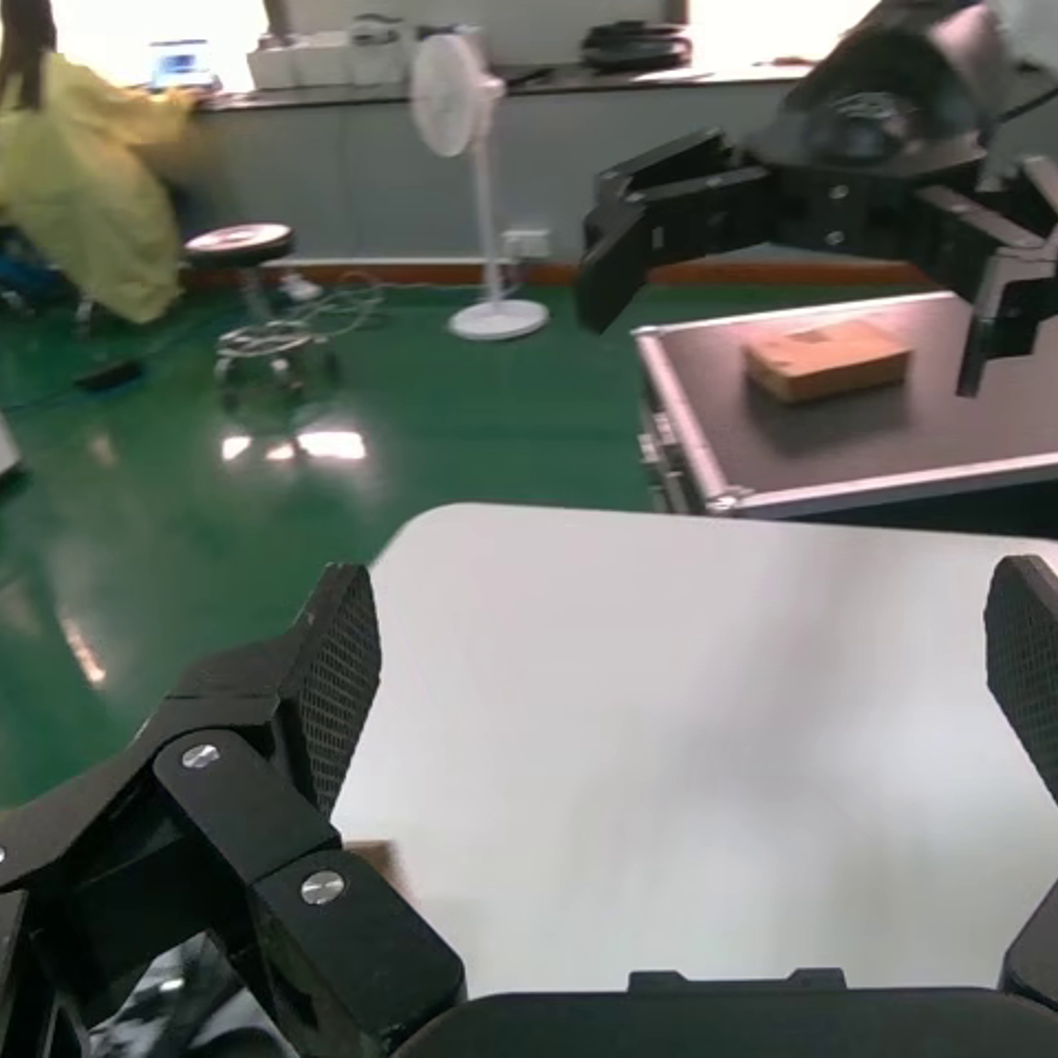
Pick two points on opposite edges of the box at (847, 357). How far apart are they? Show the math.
Physical span ~ 27.6 cm
Opposite edges: (750, 374), (906, 348)
Span in the image = sqrt((906 - 750)**2 + (374 - 348)**2) = 158 px
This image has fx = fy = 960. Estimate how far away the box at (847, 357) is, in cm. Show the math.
Depth = focal length * physical span / span in the image = 960 * 27.6 / 158 = 167.7 cm
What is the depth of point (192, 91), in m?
3.660
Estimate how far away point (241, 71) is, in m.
3.738
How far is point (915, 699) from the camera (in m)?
0.635
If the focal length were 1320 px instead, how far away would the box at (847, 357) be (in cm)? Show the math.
Depth = focal length * physical span / span in the image = 1320 * 27.6 / 158 = 230.6 cm
